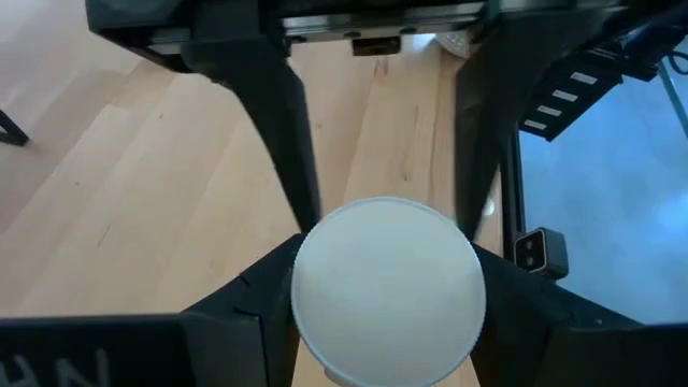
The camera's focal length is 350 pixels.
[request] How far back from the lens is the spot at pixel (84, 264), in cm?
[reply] 30.4 cm.
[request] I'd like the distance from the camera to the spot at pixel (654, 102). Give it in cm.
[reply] 193.7 cm.
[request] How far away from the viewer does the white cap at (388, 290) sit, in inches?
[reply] 3.7 in.
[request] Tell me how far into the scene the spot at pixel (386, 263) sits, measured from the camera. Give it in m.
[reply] 0.096 m.
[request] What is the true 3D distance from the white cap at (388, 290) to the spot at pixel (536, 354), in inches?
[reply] 1.5 in.
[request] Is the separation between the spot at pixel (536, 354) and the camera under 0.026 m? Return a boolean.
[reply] False
